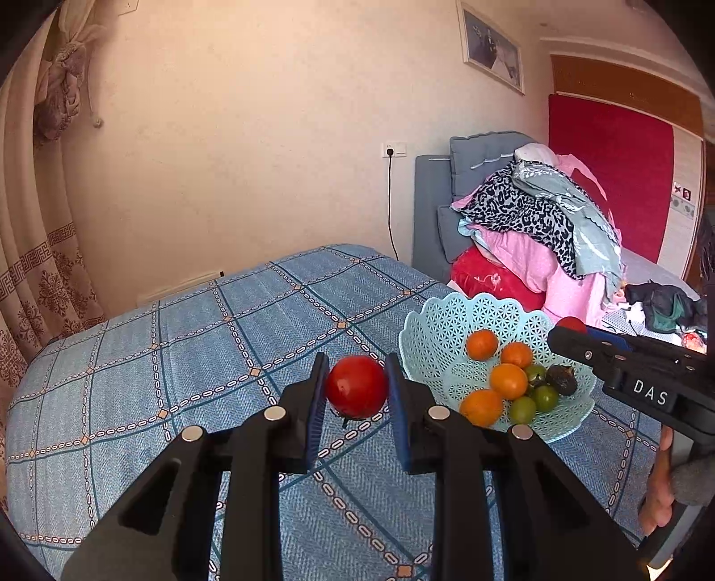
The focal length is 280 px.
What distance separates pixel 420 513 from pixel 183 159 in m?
1.18

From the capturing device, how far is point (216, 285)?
481mm

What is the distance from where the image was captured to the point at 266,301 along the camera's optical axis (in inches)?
16.68

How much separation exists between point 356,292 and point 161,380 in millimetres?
309

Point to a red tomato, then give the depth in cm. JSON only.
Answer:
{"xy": [356, 387], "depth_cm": 10.2}

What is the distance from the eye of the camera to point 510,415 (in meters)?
0.21

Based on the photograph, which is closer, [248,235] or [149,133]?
[149,133]

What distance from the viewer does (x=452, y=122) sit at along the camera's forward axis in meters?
1.46

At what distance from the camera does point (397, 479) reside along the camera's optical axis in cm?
19.0

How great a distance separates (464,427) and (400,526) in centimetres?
16.2

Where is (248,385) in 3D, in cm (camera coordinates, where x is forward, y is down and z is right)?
(27.9, 10.2, -11.8)

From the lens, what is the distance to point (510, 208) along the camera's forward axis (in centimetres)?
123.5

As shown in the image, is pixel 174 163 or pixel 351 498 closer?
pixel 351 498

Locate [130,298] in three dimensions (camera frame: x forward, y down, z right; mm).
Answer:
(877, 23, -946)

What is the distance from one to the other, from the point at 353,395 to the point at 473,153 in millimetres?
1643

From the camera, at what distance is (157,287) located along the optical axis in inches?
37.10

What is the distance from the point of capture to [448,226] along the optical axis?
143.5 centimetres

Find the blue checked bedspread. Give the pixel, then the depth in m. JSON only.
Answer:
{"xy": [179, 358], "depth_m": 0.302}

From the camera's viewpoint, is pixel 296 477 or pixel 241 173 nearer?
pixel 296 477
